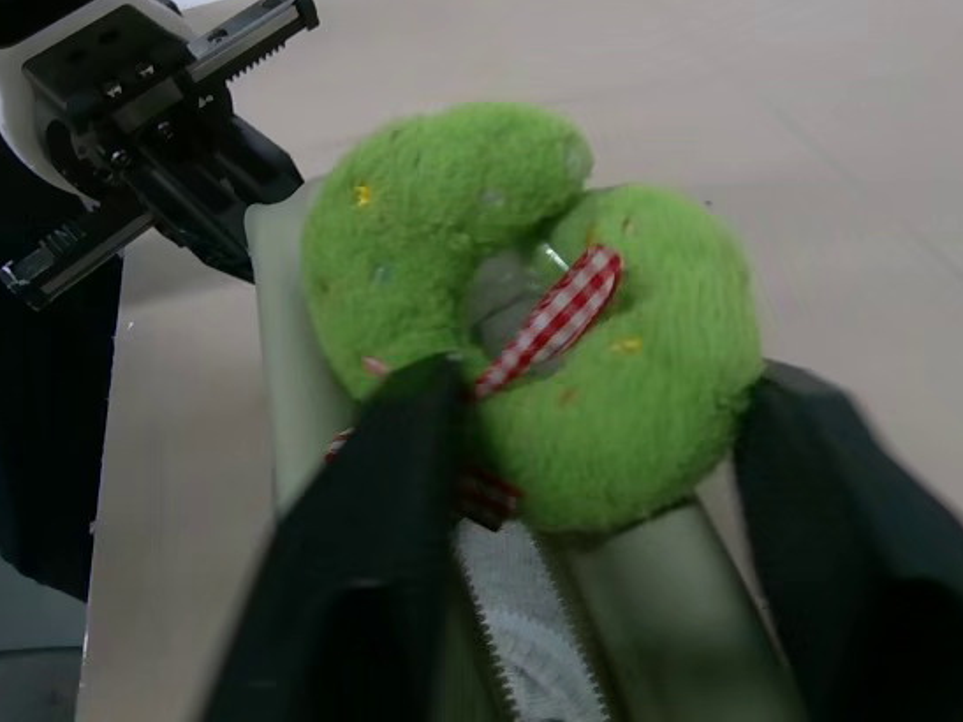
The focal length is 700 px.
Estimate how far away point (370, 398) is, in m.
0.093
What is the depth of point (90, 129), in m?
0.173
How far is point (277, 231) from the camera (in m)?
0.143
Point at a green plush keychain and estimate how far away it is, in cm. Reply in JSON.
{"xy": [610, 435], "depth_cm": 9.1}
